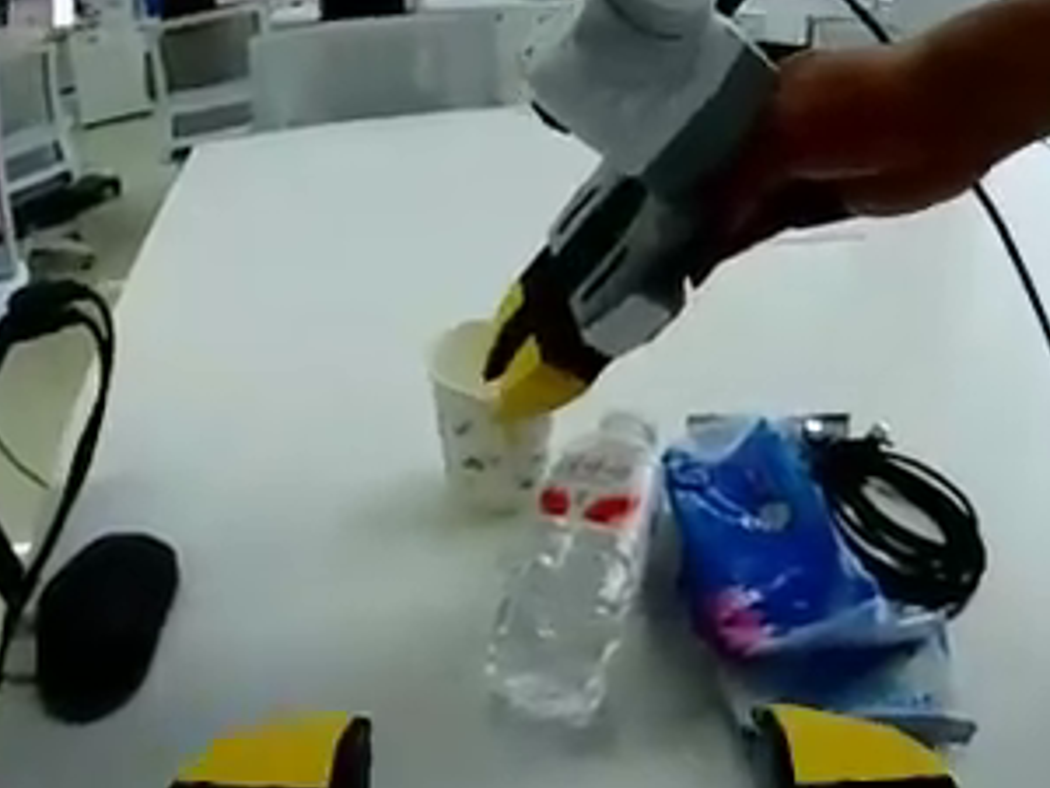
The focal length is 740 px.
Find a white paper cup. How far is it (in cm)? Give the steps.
Pixel: (491, 457)
Endpoints: (478, 325), (505, 512)
Size in pixels = √((505 - 478)² + (512 - 325)²) = 189 px
Real size ≈ 9.6 cm
Depth = focal length · real size / size in pixels = 740 · 9.6 / 189 = 37.6 cm
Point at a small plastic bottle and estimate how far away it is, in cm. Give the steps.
Pixel: (568, 597)
Endpoints: (534, 550), (637, 585)
Size in pixels = √((637 - 534)² + (585 - 550)²) = 109 px
Real size ≈ 4.4 cm
Depth = focal length · real size / size in pixels = 740 · 4.4 / 109 = 29.9 cm
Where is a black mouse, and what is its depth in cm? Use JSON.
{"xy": [103, 611], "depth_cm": 27.5}
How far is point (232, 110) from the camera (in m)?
2.17
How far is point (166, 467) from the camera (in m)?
0.39
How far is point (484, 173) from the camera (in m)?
0.83
